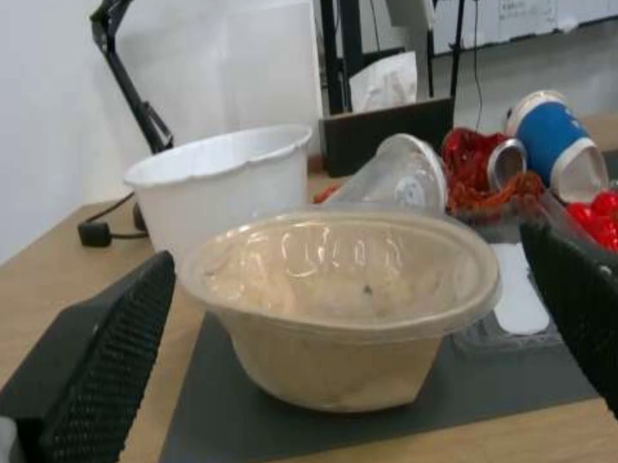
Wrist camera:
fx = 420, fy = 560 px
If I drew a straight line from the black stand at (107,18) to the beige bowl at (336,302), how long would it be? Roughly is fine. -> 565 mm
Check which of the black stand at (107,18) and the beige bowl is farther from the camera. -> The black stand
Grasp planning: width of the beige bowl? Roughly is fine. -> 144 mm
